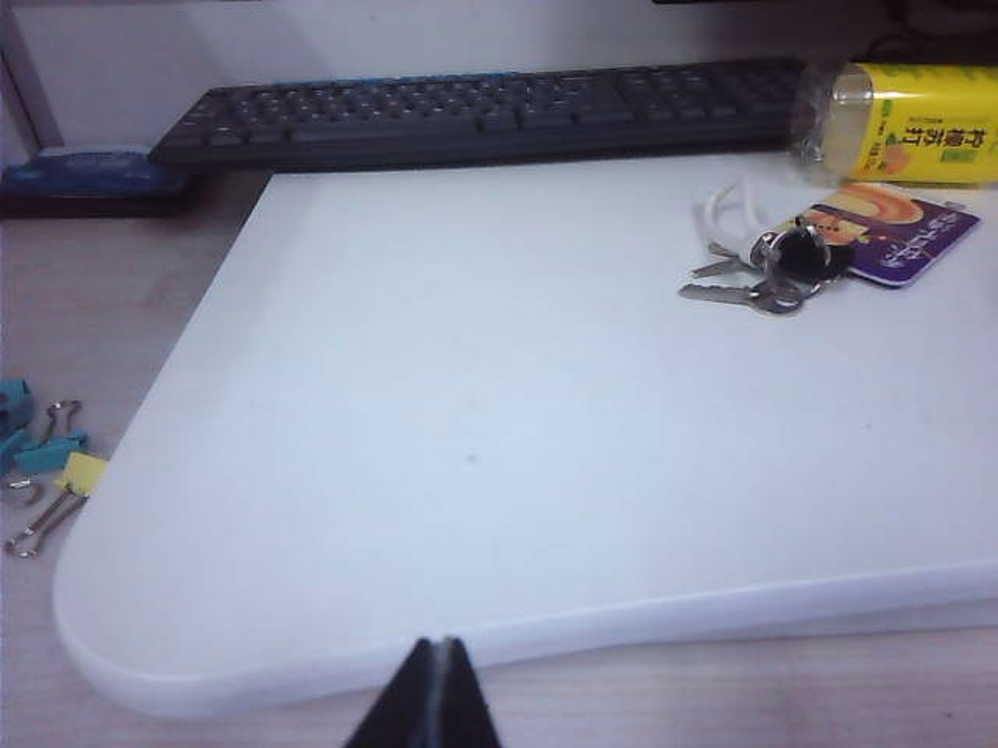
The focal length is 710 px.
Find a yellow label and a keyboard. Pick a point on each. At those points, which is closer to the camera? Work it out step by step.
Yellow label: pixel (933, 117), depth ≈ 37.3 cm
Keyboard: pixel (490, 117), depth ≈ 43.8 cm
Depths: 37.3 < 43.8
Closer to the camera: yellow label
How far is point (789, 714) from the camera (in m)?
0.224
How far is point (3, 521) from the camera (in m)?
0.294
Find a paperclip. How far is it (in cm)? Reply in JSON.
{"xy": [50, 518], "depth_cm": 29.5}
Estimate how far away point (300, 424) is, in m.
0.253
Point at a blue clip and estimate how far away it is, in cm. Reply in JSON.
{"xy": [16, 393], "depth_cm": 34.1}
